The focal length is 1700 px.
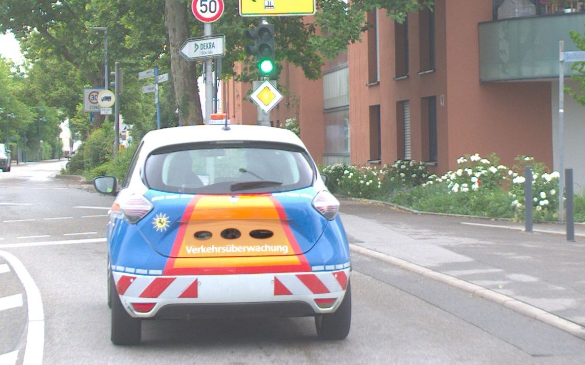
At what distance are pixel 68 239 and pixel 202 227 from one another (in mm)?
13351

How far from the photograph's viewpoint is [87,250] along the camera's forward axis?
2198 cm

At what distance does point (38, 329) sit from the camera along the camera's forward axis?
13343 millimetres

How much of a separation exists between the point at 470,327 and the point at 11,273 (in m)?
7.25

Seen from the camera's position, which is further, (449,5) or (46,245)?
(449,5)

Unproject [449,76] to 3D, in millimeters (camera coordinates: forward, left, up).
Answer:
(37607, -3487, 2347)

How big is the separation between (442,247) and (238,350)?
8.81m

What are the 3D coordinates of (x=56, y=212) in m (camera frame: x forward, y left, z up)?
(30.13, 4.18, -0.53)

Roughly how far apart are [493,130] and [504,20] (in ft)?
7.71

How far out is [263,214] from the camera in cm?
1120

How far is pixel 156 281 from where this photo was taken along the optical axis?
11144mm

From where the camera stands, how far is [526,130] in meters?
36.5

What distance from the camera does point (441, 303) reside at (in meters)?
14.6

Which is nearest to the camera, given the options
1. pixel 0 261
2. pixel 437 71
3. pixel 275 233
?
pixel 275 233

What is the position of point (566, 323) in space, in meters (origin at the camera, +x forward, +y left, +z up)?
(13.00, -2.09, -1.07)

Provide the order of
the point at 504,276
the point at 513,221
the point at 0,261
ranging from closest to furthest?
1. the point at 504,276
2. the point at 0,261
3. the point at 513,221

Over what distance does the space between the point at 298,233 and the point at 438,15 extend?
28.5m

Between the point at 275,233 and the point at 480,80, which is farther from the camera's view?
the point at 480,80

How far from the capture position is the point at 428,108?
4032cm

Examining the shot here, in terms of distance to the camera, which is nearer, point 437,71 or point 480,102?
point 480,102

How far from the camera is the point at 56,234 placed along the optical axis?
2511 centimetres

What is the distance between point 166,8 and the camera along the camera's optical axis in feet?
130

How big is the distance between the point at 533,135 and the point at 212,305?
26.0m
